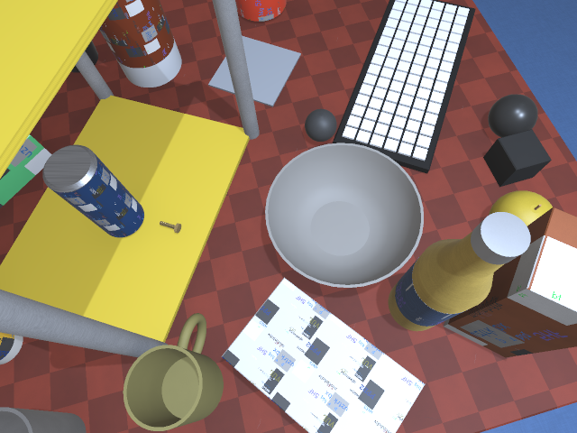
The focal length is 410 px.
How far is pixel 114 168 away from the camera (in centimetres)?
54.5

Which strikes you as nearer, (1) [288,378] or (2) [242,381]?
(1) [288,378]

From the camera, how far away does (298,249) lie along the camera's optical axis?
18.88 inches

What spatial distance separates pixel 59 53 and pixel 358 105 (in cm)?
41.0

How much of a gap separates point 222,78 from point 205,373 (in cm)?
42.1

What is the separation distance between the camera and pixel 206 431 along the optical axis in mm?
423

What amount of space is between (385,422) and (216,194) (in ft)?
1.05

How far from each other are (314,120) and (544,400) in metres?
0.41

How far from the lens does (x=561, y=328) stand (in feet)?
1.01

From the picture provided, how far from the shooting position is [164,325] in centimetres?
46.1

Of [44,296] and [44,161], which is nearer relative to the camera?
[44,296]

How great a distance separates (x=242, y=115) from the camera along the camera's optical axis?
0.52 meters

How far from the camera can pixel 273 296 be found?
0.41 meters

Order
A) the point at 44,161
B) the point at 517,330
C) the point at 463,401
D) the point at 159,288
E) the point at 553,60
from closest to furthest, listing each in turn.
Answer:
the point at 517,330, the point at 463,401, the point at 159,288, the point at 44,161, the point at 553,60

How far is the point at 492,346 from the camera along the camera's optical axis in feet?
1.41

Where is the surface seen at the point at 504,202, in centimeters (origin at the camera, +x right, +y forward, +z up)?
(24.3, 45.6, 1.6)

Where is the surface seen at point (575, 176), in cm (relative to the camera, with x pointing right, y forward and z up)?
(36.9, 52.0, 5.2)
